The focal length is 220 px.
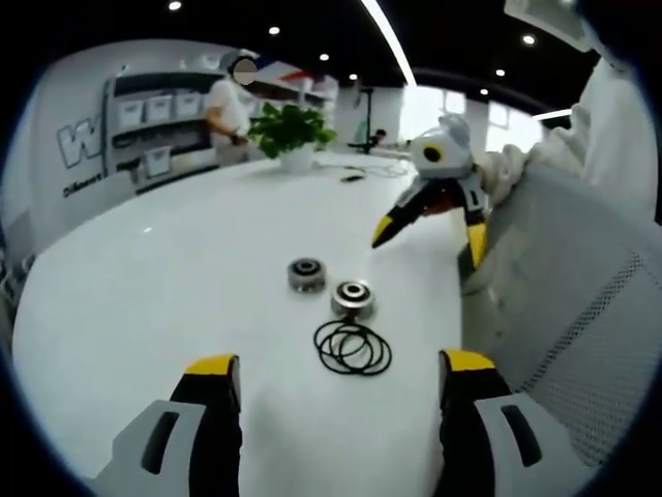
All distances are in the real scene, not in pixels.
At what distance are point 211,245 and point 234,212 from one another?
0.152 metres

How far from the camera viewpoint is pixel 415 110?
382.1 centimetres

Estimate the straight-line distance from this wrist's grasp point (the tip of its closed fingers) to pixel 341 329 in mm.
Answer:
70

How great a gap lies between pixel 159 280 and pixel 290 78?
13.380ft

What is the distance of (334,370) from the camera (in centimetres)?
14.8

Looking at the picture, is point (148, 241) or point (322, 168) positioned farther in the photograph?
point (322, 168)

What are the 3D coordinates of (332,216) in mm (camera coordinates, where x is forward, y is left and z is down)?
(421, 7, -72)

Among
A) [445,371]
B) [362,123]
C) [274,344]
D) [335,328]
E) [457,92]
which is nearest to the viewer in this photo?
[445,371]

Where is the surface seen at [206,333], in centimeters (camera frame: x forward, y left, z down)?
(16.5, 11.7, 7.2)

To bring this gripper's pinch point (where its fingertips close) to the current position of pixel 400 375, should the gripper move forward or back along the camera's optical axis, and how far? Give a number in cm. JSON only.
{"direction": "forward", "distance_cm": 3.0}

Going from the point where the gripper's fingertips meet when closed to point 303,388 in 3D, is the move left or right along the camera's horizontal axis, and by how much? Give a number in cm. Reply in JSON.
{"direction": "left", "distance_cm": 2.7}

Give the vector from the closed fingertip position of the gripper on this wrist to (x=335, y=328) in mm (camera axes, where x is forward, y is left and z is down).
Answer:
(71, 4, 7)

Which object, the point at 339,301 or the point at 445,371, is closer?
the point at 445,371

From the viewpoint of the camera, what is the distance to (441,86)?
3.388m

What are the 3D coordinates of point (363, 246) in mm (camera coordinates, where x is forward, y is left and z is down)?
(319, -40, -10)

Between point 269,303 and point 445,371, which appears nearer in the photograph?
point 445,371

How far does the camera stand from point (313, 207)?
463 mm

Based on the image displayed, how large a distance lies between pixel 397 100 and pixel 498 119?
2.365 m

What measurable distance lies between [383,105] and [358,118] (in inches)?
26.40

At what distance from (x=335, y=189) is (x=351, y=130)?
430.8 cm

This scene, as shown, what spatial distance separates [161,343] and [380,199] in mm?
538

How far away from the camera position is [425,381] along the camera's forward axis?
13.8cm

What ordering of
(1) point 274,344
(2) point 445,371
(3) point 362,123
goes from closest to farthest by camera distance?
(2) point 445,371 < (1) point 274,344 < (3) point 362,123

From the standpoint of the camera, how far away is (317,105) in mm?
3451

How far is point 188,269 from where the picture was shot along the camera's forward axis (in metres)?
0.245

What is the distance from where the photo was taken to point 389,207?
1.617 feet

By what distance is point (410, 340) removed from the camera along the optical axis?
176mm
